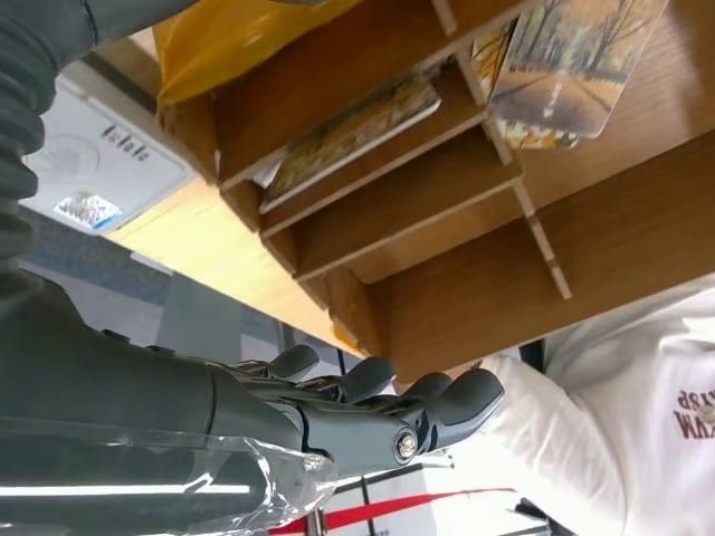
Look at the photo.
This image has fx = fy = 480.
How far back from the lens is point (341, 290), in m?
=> 0.247 metres
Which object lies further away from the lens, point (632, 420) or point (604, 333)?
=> point (604, 333)
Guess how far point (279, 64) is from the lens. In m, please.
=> 0.192 metres
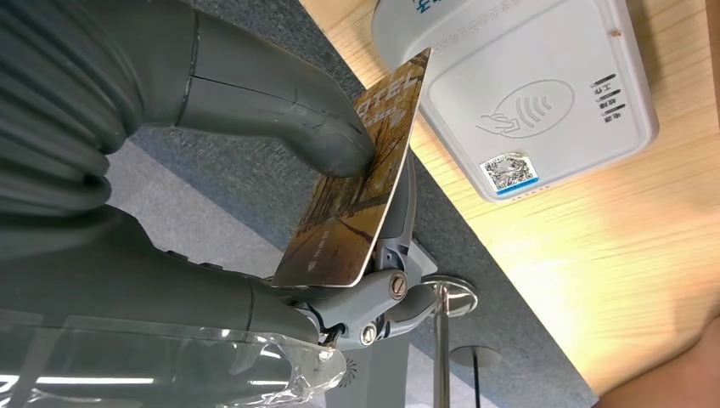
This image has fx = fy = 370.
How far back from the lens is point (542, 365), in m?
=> 2.162 metres
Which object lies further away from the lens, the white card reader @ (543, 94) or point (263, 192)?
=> point (263, 192)
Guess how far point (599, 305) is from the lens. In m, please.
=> 0.314 metres
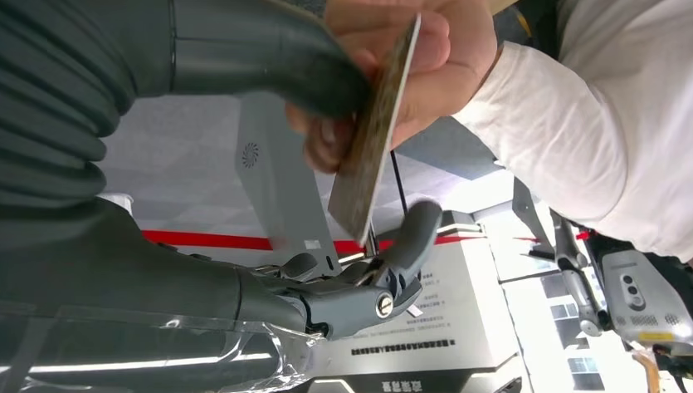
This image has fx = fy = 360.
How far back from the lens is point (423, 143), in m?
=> 2.842 metres
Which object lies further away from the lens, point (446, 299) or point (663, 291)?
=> point (446, 299)
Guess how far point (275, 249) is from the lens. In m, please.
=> 1.114 metres
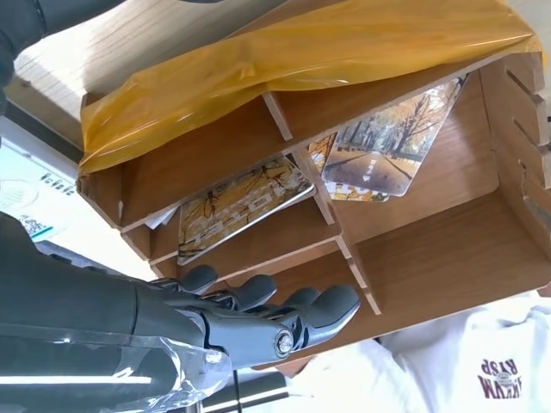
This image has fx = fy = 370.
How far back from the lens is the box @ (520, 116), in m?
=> 0.180 metres
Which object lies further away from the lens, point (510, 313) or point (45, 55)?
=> point (510, 313)
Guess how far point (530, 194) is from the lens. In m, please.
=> 0.209 metres
